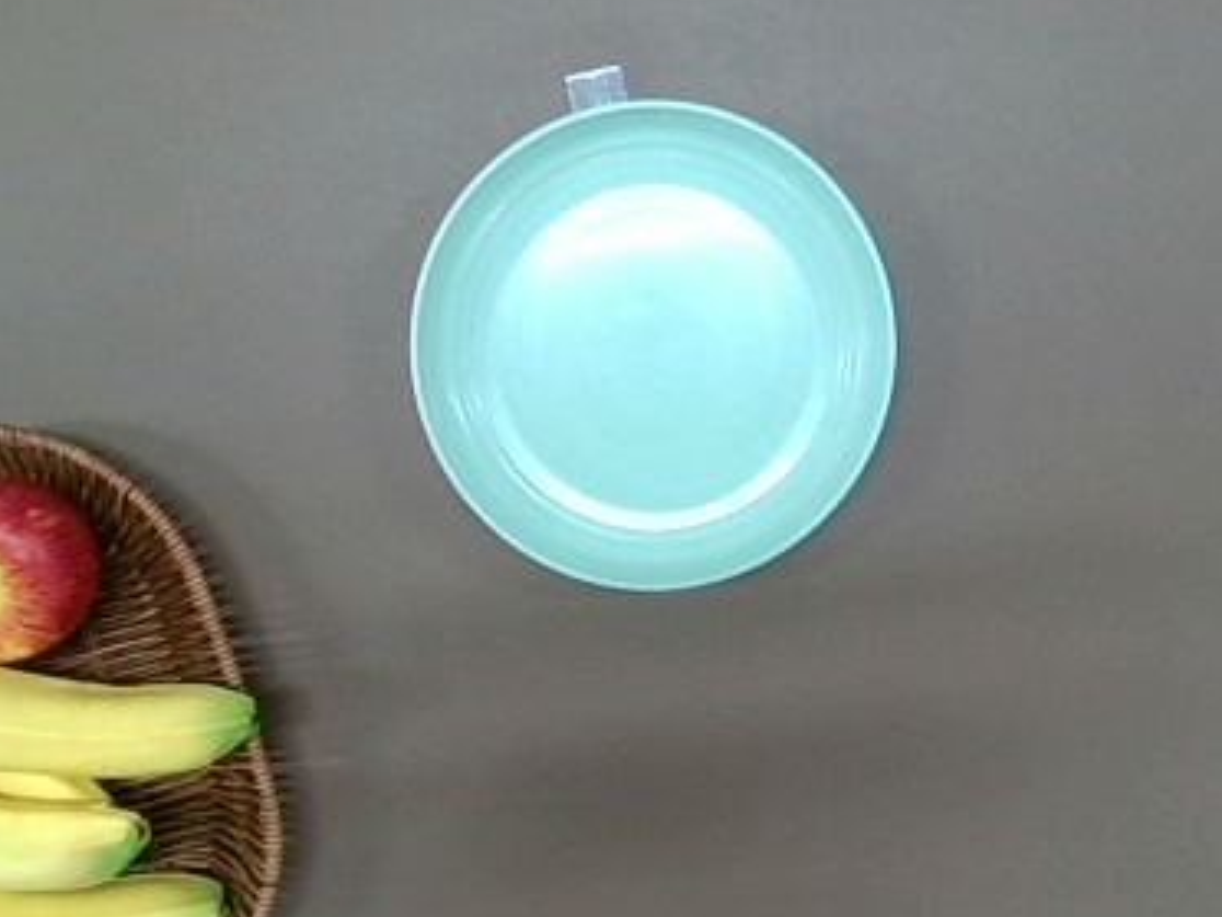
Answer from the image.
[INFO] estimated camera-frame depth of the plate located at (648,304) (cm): 53.3
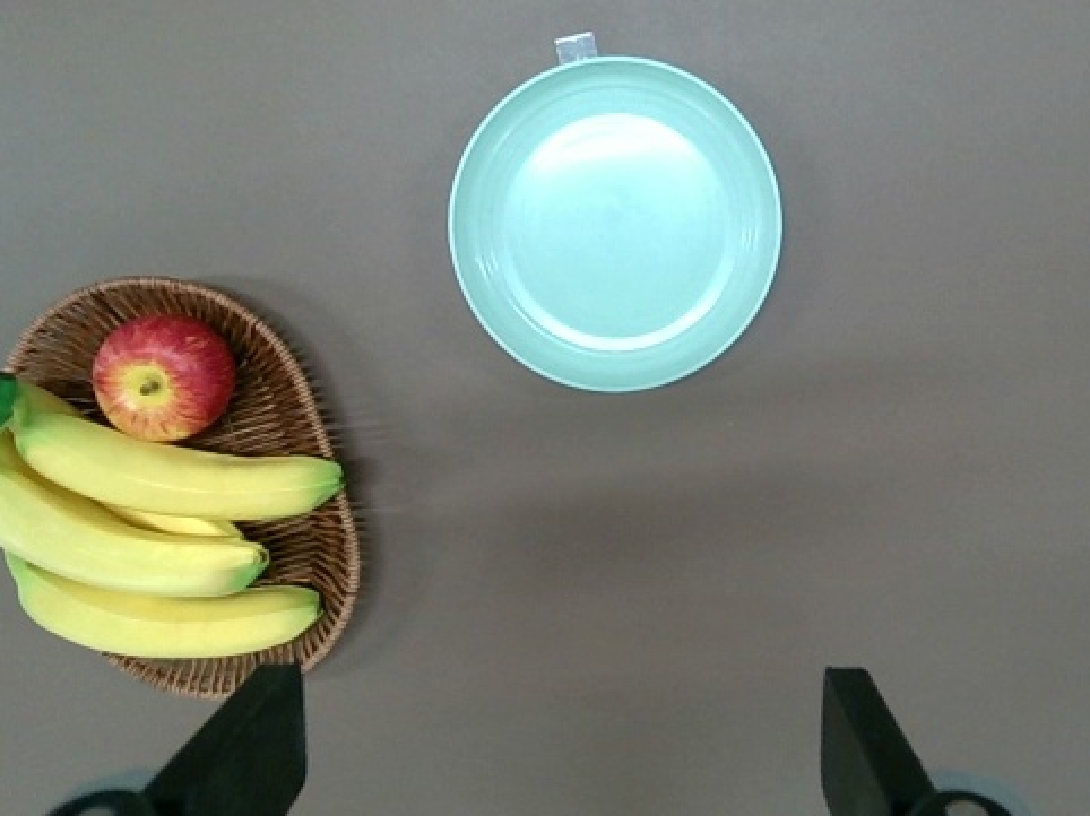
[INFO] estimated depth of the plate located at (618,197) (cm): 53.5
